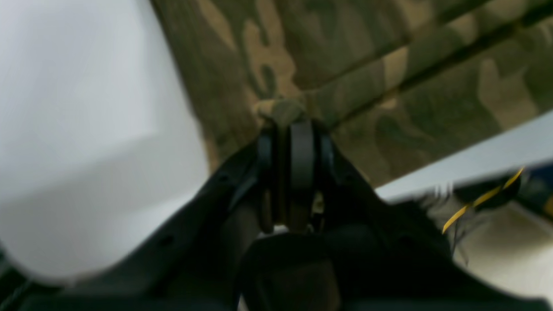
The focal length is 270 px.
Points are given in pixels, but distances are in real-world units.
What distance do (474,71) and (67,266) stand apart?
0.39 m

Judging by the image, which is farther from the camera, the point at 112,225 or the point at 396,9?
the point at 112,225

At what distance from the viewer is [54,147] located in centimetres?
23.1

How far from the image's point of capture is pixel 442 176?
19.4 centimetres

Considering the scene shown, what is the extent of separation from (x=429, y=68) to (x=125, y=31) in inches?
8.28

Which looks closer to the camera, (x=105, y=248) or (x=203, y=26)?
(x=203, y=26)

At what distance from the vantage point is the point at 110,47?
0.648 ft

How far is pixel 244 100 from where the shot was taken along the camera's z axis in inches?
7.16

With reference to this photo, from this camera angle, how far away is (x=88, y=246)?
10.20 inches

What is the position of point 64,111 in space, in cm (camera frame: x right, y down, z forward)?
(-16.7, -3.5, 21.9)

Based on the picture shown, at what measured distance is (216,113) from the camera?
193mm

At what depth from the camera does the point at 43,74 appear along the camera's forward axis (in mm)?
212

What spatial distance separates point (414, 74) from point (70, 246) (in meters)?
0.33

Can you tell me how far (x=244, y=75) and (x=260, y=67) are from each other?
0.01 metres

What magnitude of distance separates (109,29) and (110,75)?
32 mm

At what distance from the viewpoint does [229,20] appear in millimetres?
177

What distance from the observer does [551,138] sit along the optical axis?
0.17 metres

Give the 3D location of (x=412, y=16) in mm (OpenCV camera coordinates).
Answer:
(89, -91, 169)

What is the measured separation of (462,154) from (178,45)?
0.21 metres

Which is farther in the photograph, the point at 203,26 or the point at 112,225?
the point at 112,225

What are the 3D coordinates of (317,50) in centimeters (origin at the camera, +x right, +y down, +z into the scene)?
(2.7, -6.9, 17.3)
